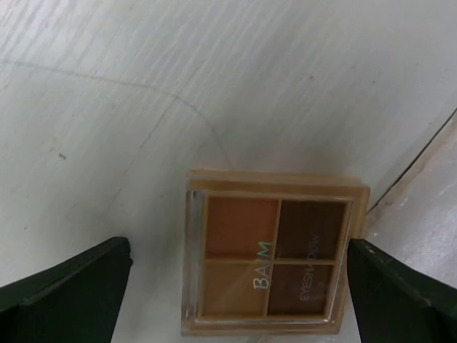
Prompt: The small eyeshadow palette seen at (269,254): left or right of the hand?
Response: right

